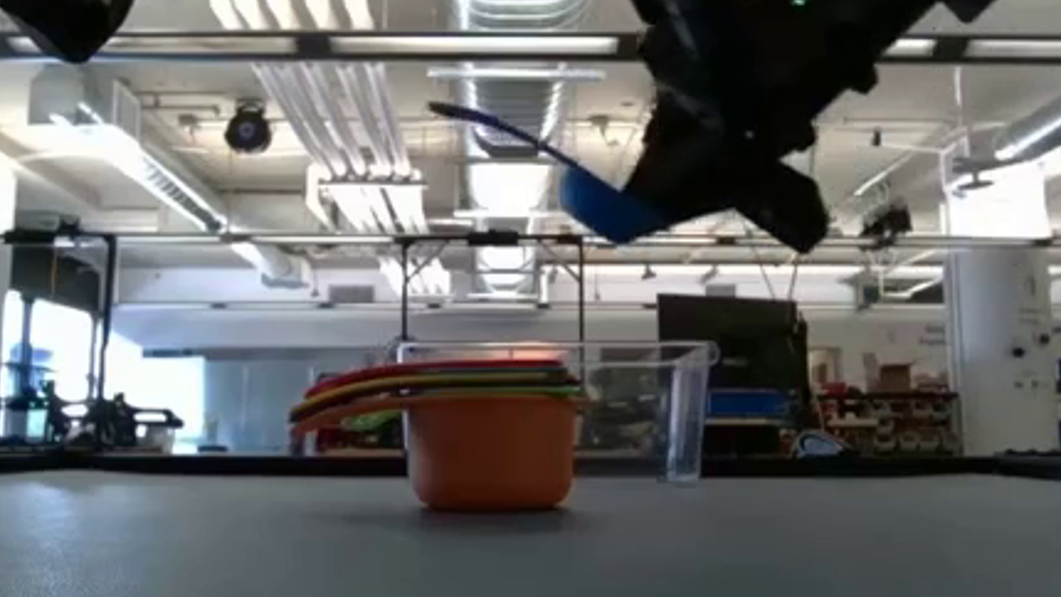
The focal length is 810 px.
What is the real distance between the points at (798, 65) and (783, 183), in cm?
7.4
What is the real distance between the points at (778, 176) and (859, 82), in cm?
5.7
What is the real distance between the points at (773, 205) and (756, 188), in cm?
5.9
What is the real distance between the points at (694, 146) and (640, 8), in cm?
6.8
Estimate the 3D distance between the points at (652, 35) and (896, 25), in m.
0.12
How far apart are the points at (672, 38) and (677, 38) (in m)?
0.003
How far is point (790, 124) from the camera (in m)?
0.39
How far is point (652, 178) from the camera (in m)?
0.39
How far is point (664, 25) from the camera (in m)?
0.42
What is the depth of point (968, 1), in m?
0.39
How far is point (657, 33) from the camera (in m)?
0.42
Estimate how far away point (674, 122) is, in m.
0.40
